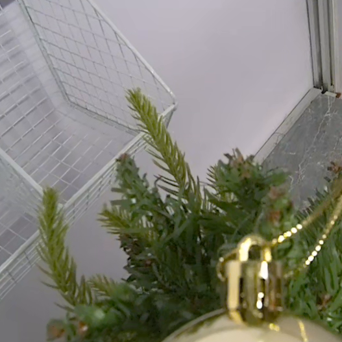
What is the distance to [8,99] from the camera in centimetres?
43.9

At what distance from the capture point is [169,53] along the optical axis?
55.2cm

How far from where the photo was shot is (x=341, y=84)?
2.541 ft

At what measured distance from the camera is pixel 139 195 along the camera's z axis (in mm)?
149

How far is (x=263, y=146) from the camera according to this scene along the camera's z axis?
71.3cm

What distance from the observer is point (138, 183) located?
0.151 meters

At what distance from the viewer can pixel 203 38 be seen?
0.581 metres

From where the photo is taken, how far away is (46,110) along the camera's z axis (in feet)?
1.539
